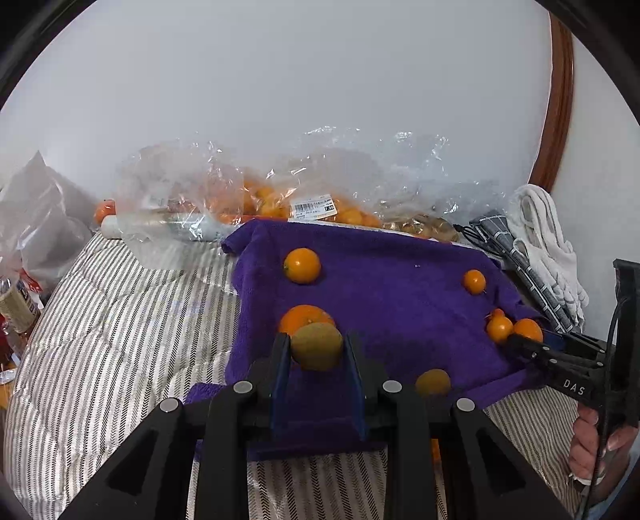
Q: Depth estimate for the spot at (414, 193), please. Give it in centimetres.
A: Approx. 34.9 centimetres.
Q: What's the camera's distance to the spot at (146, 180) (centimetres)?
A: Approx. 22.8 centimetres.
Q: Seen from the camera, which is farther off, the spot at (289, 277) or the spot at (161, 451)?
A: The spot at (289, 277).
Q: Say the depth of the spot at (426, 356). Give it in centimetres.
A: Approx. 19.1 centimetres.
